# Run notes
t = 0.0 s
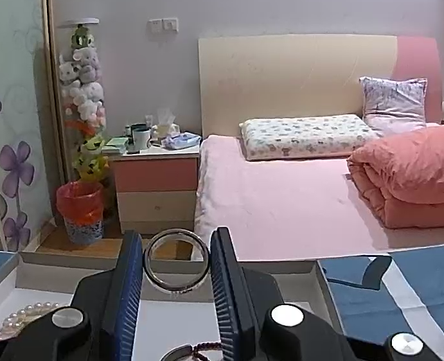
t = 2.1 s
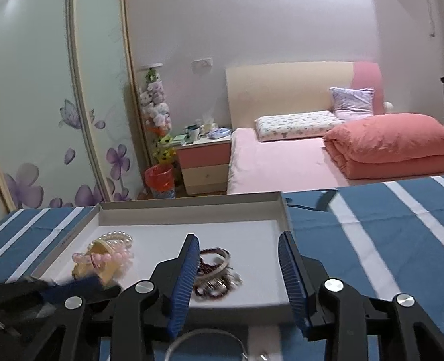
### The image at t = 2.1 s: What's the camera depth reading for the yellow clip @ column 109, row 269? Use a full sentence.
The yellow clip @ column 109, row 269 has a depth from the camera of 0.27 metres.

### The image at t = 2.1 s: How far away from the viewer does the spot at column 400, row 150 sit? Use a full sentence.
Measured from the camera, the spot at column 400, row 150 is 0.92 metres away.

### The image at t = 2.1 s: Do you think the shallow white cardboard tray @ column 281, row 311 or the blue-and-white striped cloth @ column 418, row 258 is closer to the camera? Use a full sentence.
Out of the shallow white cardboard tray @ column 281, row 311 and the blue-and-white striped cloth @ column 418, row 258, closest to the camera is the shallow white cardboard tray.

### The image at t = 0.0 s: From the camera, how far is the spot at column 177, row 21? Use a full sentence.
The spot at column 177, row 21 lies at roughly 2.11 metres from the camera.

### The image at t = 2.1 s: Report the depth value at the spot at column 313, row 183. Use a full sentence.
The spot at column 313, row 183 appears at a camera distance of 1.11 metres.

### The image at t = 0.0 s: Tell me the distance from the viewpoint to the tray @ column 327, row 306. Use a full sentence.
Measured from the camera, the tray @ column 327, row 306 is 0.33 metres away.

